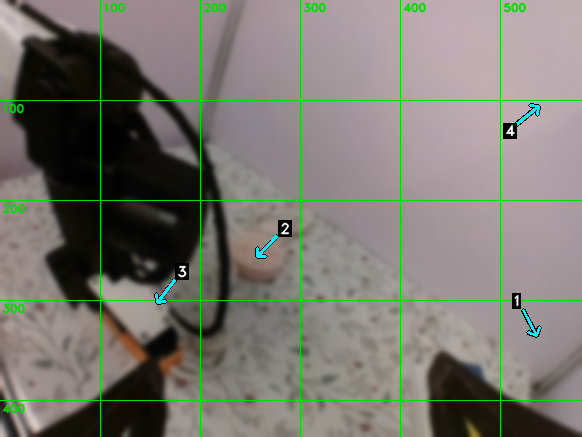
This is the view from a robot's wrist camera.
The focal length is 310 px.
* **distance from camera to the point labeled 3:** 24 centimetres.
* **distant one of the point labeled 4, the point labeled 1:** The point labeled 1.
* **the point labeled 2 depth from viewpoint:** 54 centimetres.
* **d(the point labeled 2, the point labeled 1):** 62 centimetres.
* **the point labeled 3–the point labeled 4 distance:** 65 centimetres.
